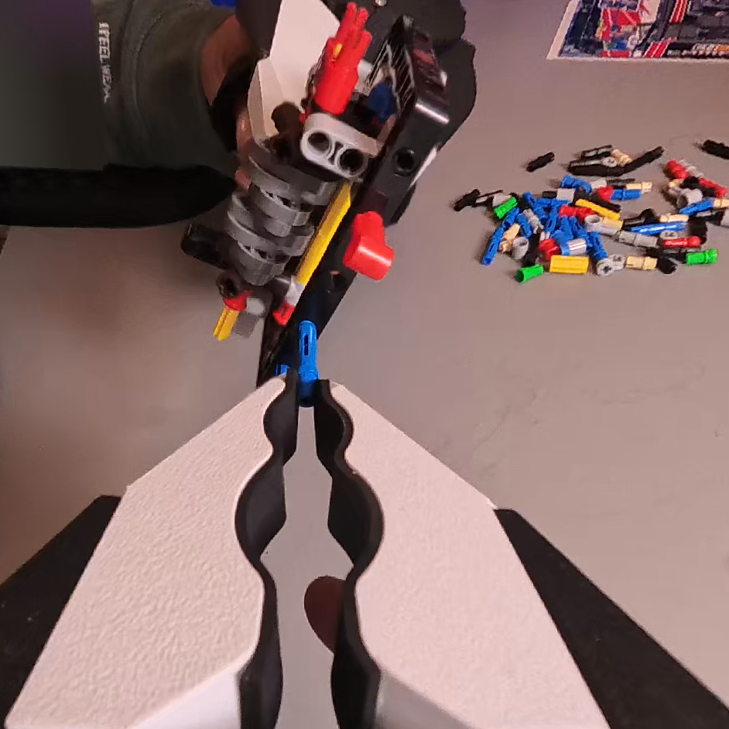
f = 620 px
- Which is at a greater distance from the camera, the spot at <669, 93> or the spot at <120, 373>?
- The spot at <669, 93>.
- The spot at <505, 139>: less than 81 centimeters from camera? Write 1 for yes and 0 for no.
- 1
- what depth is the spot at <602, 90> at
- 42.5 centimeters.
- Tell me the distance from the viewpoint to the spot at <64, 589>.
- 7.4 centimeters.
